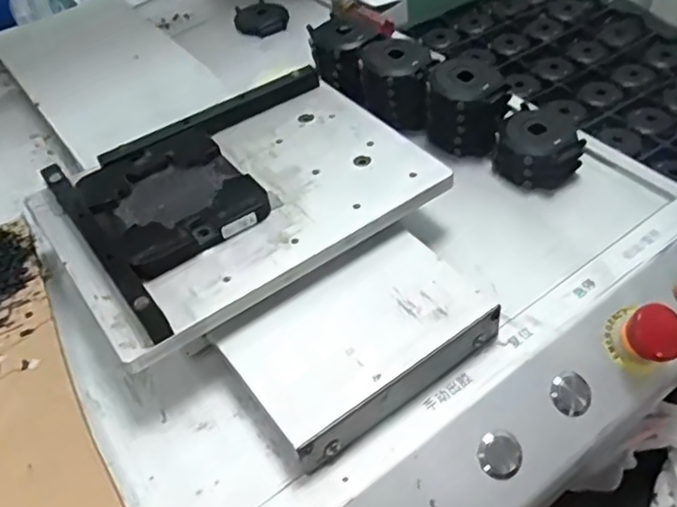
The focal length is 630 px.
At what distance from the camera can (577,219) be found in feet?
1.227

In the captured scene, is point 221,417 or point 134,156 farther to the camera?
point 134,156

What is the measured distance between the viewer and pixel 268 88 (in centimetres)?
40.8

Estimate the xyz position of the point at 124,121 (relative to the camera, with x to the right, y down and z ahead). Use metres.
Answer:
(-0.151, -0.093, 0.457)

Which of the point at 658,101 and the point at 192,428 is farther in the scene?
the point at 658,101

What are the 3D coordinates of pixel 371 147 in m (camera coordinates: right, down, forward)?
(0.020, -0.064, 0.377)

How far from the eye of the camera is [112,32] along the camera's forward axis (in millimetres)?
559

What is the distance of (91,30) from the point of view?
22.19 inches

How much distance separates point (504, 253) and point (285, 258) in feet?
0.421

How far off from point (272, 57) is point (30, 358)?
12.44 inches

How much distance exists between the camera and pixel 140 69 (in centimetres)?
50.9

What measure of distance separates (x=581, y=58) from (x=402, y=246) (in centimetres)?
52.8

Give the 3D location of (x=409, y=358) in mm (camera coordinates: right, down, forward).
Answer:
(33, 49, 289)

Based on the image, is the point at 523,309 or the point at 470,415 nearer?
the point at 470,415

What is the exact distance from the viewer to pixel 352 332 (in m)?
0.303

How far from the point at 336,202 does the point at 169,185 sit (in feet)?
0.317

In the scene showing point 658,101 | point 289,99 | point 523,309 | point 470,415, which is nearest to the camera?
point 470,415

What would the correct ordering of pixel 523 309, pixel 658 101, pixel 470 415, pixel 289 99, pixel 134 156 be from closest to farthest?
pixel 470 415 → pixel 523 309 → pixel 134 156 → pixel 289 99 → pixel 658 101

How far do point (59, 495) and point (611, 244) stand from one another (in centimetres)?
31.2

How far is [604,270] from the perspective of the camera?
340 mm

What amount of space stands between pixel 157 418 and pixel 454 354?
0.486 ft

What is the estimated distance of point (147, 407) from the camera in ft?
1.034

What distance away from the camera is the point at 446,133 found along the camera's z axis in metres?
0.418
